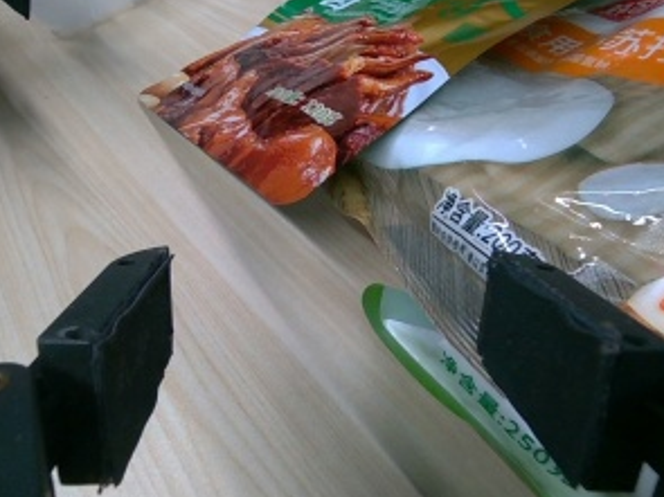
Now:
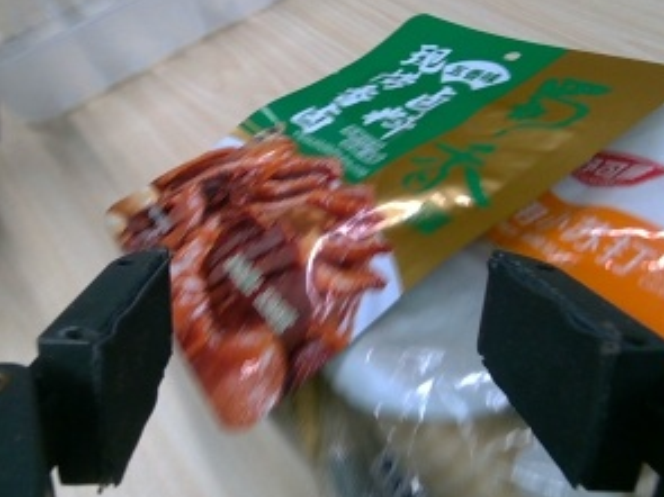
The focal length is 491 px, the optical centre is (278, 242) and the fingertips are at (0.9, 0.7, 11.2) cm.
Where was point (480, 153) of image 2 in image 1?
out of view
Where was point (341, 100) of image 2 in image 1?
out of view
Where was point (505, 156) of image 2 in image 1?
out of view
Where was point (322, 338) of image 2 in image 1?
[373, 122]
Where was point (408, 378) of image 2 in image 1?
[463, 135]
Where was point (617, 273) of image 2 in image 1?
[663, 60]
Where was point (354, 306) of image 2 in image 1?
[402, 95]
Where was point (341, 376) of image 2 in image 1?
[394, 148]
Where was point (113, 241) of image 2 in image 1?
[147, 113]
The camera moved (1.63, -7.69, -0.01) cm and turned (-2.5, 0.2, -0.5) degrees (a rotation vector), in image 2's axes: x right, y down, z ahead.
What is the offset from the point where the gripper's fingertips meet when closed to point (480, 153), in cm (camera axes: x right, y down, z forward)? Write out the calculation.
Same point in image 1: out of view, so can't triangulate
Estimated depth: about 19.9 cm
Right of the camera = (x - centre x) * depth / focal length = (480 - 278) * 19.9 / 491 = 8.2 cm
Down from the camera = (y - centre y) * depth / focal length = (153 - 242) * 19.9 / 491 = -3.6 cm
From the fingertips = (right, down, depth) - fingertips = (8.2, -3.6, 19.9) - (0.9, 0.7, 11.2) = (7.3, -4.3, 8.7) cm
Between the fingers? no
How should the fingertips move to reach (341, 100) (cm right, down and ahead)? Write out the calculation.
Same point in image 1: out of view, so can't triangulate
Estimated depth: about 26.5 cm
Right of the camera = (x - centre x) * depth / focal length = (341 - 278) * 26.5 / 491 = 3.4 cm
Down from the camera = (y - centre y) * depth / focal length = (100 - 242) * 26.5 / 491 = -7.7 cm
From the fingertips = (right, down, depth) - fingertips = (3.4, -7.7, 26.5) - (0.9, 0.7, 11.2) = (2.5, -8.4, 15.3) cm
Between the fingers? no
